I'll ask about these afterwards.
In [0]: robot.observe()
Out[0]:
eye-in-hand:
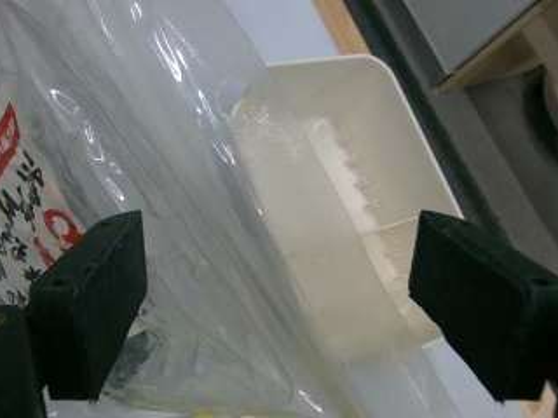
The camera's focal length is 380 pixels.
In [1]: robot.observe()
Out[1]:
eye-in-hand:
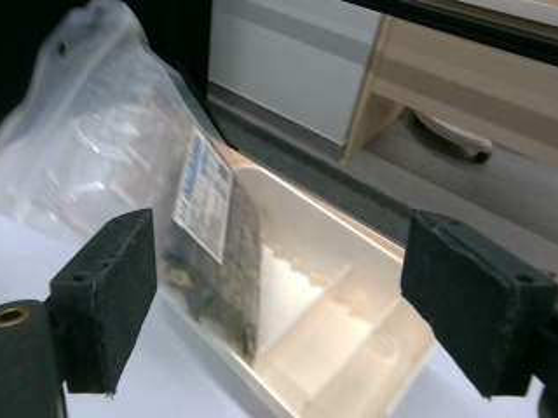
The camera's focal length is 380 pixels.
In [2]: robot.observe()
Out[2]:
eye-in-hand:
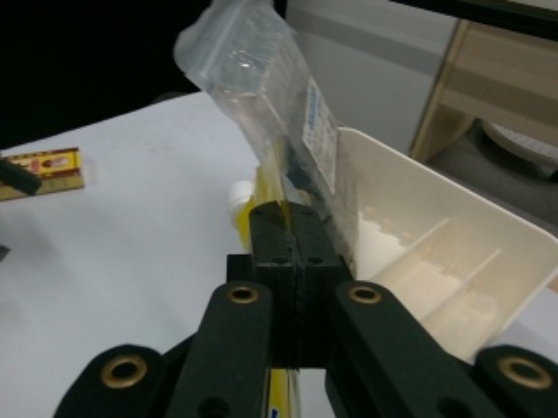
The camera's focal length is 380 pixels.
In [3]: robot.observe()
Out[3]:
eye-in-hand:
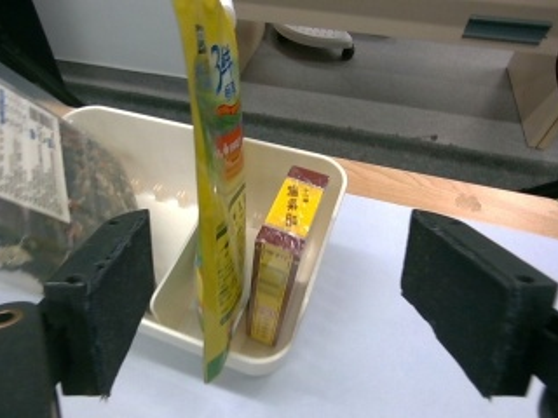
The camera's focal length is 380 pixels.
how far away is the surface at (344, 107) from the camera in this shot About 150.2 cm.
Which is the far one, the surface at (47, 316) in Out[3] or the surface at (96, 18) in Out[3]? The surface at (96, 18) in Out[3] is farther.
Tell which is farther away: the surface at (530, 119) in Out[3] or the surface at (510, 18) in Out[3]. The farther one is the surface at (530, 119) in Out[3].
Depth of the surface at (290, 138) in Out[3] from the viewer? The camera is 137.8 cm from the surface at (290, 138) in Out[3].
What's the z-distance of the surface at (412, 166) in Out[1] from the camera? Approximately 164.2 cm.
